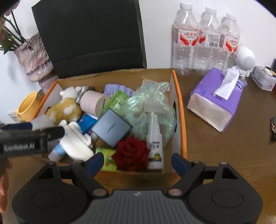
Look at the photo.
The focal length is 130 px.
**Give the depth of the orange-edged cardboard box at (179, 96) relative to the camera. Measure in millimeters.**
approx. 217 mm

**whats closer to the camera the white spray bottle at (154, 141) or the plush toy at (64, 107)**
the white spray bottle

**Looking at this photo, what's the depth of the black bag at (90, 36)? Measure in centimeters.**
approx. 22.0 cm

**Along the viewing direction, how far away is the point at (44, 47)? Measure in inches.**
approx. 9.0 in

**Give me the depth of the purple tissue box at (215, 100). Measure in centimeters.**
approx. 21.0 cm

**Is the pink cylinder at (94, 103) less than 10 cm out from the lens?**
no

